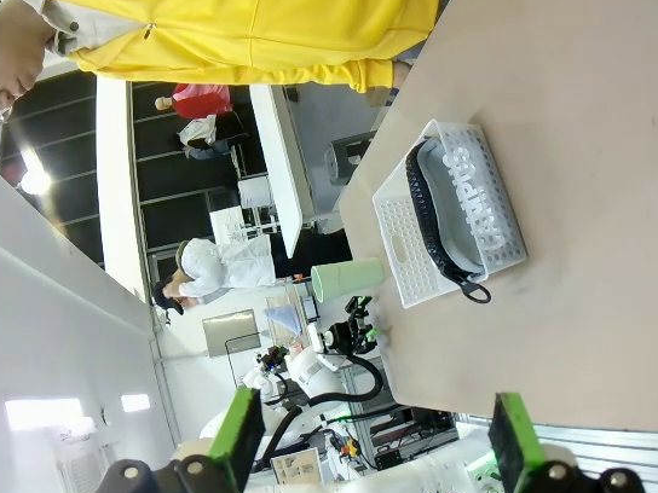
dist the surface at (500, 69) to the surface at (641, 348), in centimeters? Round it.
36cm
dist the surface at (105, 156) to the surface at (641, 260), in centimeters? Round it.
501cm
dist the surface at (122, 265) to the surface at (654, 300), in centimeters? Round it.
471cm
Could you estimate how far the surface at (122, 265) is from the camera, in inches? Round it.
170in
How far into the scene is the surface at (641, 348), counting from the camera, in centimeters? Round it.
35cm
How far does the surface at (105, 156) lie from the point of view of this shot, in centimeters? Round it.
440cm
